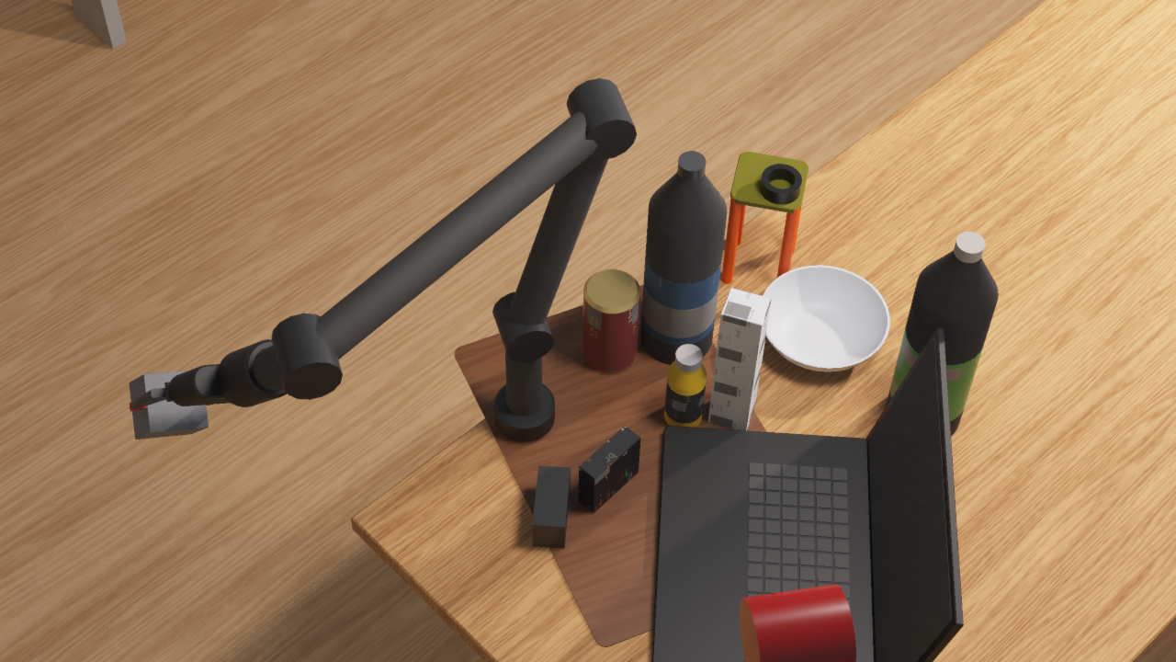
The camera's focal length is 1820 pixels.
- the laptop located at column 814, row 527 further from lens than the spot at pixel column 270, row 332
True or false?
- false
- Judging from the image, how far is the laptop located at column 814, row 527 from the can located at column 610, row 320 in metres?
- 0.33 m
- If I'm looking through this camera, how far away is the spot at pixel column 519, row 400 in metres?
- 2.07 m
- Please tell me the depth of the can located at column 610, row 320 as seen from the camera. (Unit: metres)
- 2.09 m
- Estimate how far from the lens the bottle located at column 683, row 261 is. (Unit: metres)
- 2.03 m
